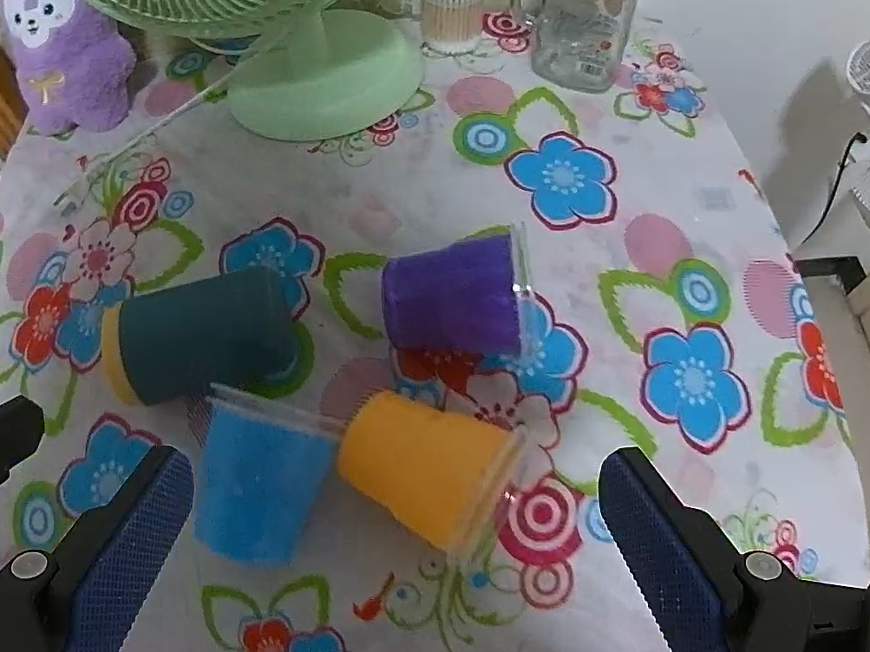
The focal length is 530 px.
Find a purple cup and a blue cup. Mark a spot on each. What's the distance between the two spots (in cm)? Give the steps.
Purple cup: pixel (454, 301), depth ≈ 27.4 cm
Blue cup: pixel (266, 453), depth ≈ 23.6 cm
Offset in the image plane ≈ 11.4 cm
Depth offset = 27.4 - 23.6 = 3.8 cm
Straight-line distance = sqrt(offset in the image plane^2 + depth offset^2) = sqrt(11.4^2 + 3.8^2) = 12.0 cm
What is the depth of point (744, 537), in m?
0.249
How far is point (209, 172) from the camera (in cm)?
40.9
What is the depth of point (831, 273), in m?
1.103
